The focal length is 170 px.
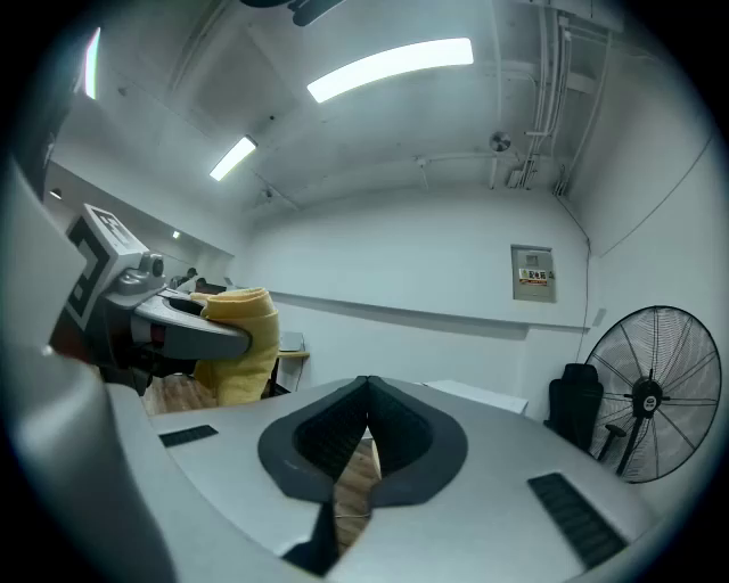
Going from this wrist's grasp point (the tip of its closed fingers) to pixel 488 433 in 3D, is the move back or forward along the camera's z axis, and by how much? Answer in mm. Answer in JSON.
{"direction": "back", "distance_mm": 62}

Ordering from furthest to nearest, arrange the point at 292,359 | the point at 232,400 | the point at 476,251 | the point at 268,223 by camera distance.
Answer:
the point at 268,223 > the point at 292,359 > the point at 476,251 > the point at 232,400

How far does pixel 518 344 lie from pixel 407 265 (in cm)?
132.0

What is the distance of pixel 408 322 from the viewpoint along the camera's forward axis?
5.595ft

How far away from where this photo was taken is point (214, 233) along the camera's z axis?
2.63 m

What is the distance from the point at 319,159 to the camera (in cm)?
191.4

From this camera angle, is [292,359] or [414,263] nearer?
[414,263]

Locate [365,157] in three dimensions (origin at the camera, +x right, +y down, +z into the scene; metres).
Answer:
(-0.027, -1.643, 1.807)

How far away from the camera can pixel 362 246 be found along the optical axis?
2.01 meters

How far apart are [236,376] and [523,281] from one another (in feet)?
6.30

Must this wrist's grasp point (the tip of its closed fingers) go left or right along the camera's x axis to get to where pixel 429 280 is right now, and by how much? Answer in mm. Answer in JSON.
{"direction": "right", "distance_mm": 611}

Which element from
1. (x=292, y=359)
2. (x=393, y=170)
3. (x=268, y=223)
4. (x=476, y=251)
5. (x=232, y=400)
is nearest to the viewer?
(x=232, y=400)

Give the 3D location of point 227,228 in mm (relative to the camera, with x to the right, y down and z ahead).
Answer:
(-2872, -1286, 2838)

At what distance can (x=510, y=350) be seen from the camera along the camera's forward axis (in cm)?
124.7

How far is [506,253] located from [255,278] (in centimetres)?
363.5

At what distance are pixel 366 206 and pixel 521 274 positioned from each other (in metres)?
1.94

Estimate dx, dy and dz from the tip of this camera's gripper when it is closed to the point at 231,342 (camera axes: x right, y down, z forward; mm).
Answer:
(-114, -7, 20)

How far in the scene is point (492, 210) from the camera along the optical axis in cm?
149.0

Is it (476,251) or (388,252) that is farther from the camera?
(388,252)

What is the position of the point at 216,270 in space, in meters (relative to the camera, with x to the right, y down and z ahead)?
(-3.302, -0.450, 3.058)

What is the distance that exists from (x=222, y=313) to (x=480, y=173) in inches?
94.04

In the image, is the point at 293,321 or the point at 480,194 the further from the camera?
the point at 293,321

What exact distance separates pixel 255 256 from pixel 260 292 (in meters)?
3.56

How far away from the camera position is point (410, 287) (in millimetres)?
1657

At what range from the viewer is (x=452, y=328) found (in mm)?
1519

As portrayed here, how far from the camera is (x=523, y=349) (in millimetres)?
1197

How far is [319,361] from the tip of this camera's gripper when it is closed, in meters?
2.15
